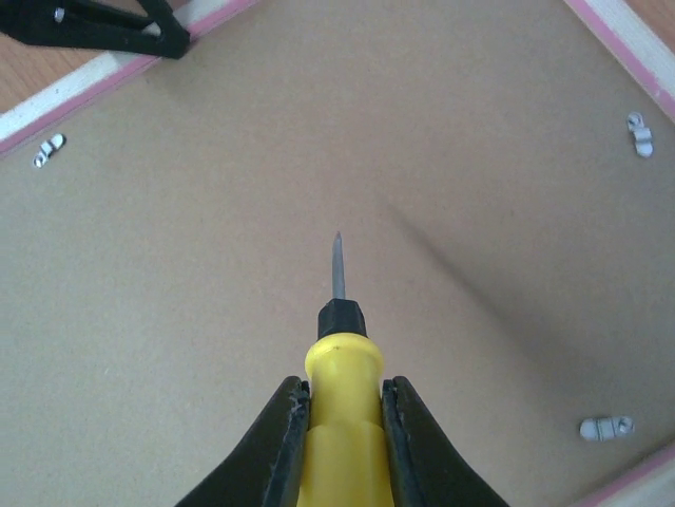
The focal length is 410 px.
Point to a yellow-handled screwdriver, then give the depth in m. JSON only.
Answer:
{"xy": [338, 350], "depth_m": 0.095}

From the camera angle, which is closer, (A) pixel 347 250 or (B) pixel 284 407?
(B) pixel 284 407

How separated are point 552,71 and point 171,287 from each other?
23.8 cm

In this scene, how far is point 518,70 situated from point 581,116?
4.2 cm

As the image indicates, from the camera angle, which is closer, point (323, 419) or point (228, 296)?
point (323, 419)

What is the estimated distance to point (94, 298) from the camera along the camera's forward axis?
0.226m

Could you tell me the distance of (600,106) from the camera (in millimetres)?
217

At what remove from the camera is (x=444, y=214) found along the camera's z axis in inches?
8.45

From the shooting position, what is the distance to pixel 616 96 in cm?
21.7

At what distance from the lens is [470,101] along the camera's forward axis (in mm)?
225

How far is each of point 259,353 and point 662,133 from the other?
23.6 centimetres

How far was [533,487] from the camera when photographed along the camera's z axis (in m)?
0.188

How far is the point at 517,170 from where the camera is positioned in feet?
0.705

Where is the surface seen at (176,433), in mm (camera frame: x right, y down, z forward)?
(-82, 93, 209)

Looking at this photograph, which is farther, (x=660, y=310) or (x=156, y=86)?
(x=156, y=86)

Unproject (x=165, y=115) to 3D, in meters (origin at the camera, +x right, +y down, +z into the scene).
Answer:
(-0.102, -0.080, 0.242)

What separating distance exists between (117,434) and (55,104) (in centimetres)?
19.7

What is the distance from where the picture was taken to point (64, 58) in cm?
25.9
